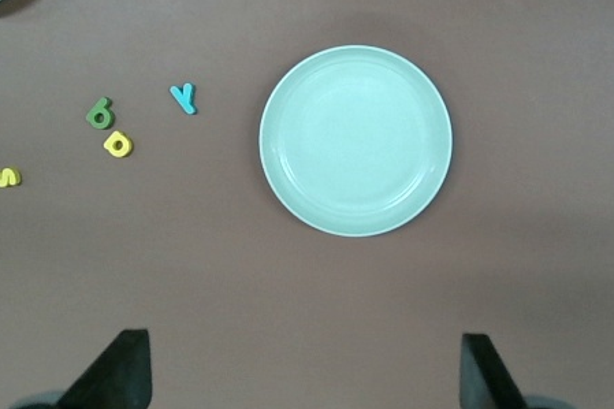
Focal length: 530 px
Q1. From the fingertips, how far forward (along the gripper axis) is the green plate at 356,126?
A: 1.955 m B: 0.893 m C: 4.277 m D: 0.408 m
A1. D

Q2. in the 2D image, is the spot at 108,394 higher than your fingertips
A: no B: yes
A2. A

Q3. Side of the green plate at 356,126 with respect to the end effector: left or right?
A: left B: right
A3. B

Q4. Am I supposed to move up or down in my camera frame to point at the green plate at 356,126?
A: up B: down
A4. A

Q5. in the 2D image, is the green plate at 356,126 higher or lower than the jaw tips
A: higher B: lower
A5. A

